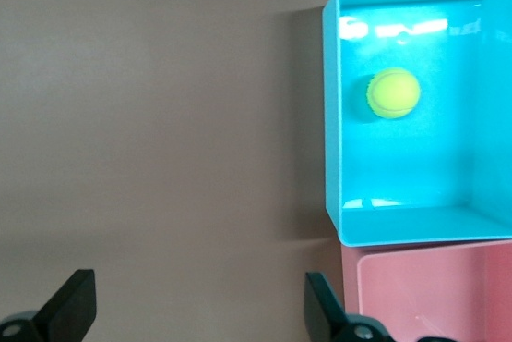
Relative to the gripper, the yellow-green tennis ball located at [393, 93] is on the right.
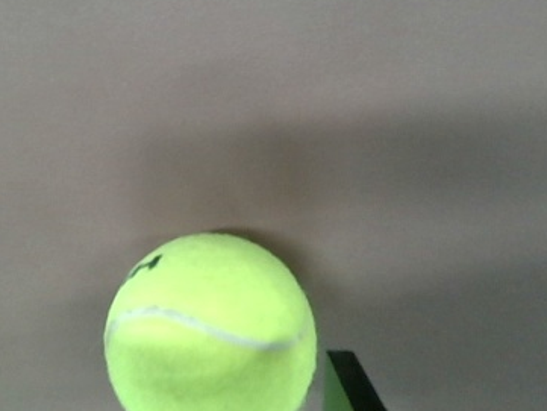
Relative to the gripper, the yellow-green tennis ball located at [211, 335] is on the right.
